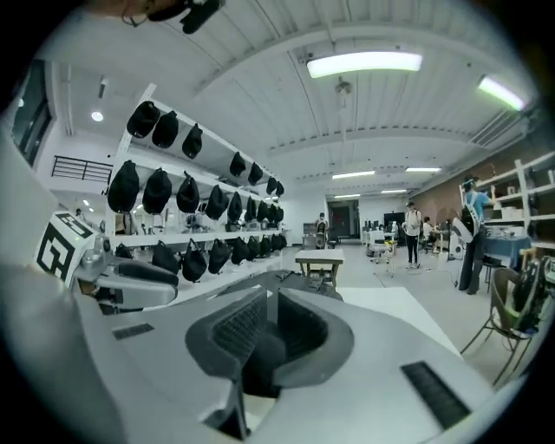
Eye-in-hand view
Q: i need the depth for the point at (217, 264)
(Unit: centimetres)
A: 91.8 cm
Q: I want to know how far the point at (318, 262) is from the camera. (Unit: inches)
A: 62.9 in
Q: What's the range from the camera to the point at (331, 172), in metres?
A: 4.072 m
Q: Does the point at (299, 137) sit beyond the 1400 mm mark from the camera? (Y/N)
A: Y
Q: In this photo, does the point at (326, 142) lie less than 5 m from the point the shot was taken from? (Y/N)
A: Y
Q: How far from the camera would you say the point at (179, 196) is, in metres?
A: 0.683 m
